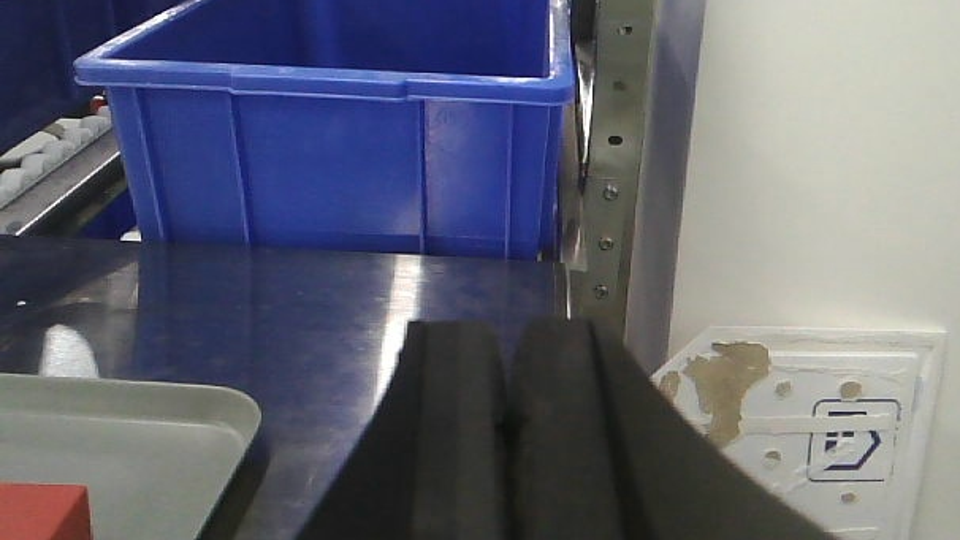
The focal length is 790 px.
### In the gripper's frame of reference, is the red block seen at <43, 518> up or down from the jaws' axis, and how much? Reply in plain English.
For the arm to point straight at the red block seen at <43, 518>, its up/down shift in gripper coordinates is 13.1 cm down.

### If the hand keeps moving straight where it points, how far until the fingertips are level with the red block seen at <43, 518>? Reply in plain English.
For the fingertips to be even with the red block seen at <43, 518>, the arm must advance 10.1 cm.

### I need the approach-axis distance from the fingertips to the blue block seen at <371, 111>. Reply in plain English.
Along where the gripper points, the separation between its tips and the blue block seen at <371, 111> is 42.2 cm.

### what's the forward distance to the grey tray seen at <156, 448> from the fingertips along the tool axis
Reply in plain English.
Projected onto the approach axis, the distance from the fingertips to the grey tray seen at <156, 448> comes to 17.7 cm.

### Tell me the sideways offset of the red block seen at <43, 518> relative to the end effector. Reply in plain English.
The left-right offset of the red block seen at <43, 518> with respect to the end effector is 14.9 cm left.

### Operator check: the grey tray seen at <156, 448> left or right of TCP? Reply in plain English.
To grasp the grey tray seen at <156, 448>, the jaws have to slide left.

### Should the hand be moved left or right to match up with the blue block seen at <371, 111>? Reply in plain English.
Compared with the jaws, the blue block seen at <371, 111> is off to the left.

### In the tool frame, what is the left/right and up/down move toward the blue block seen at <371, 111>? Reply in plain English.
The in-plane displacement from the gripper axis to the blue block seen at <371, 111> amounts to 8.8 cm left and 9.3 cm down.

